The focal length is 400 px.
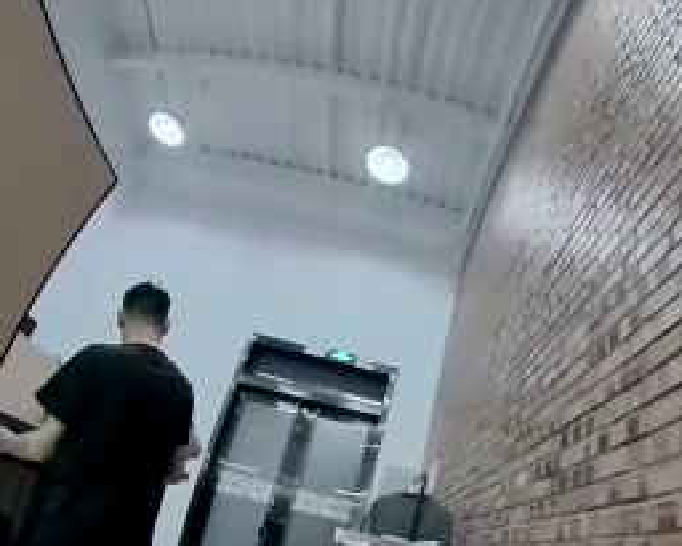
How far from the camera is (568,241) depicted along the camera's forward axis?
4.340 feet

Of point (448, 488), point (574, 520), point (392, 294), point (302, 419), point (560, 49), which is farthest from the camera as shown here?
point (392, 294)

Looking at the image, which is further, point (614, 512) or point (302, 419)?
point (302, 419)

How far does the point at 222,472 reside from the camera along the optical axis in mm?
4302

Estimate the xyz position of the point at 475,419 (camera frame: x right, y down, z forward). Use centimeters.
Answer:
(70.9, 79.1, 201.1)

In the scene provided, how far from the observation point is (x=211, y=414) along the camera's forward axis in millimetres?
4620

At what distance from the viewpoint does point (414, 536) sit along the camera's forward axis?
1.71 metres

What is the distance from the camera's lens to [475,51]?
4428 millimetres

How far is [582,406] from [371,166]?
4.71m

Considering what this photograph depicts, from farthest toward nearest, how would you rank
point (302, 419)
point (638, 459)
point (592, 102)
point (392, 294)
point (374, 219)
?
point (374, 219) → point (392, 294) → point (302, 419) → point (592, 102) → point (638, 459)

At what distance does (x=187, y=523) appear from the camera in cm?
394.3

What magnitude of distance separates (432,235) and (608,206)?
197.43 inches

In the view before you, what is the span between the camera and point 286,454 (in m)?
4.38

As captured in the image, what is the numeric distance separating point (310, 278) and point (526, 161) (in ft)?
11.12

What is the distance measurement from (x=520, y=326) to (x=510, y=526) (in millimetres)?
900

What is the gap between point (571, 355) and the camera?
99.0 centimetres

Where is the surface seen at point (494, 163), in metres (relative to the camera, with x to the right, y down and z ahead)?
(1.779, -1.414, 4.812)

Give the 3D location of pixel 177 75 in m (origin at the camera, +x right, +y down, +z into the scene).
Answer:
(-2.351, -2.755, 5.847)

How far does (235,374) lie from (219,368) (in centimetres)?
22.0

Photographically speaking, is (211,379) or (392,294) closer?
(211,379)

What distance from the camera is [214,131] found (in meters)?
6.50

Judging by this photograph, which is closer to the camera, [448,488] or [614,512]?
[614,512]

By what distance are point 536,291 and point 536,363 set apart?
386 mm
